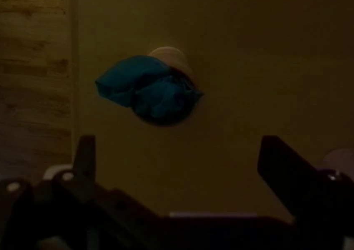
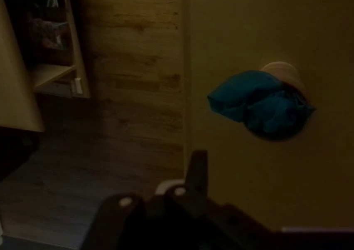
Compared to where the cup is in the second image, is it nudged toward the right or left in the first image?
left

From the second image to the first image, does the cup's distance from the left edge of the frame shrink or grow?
shrink

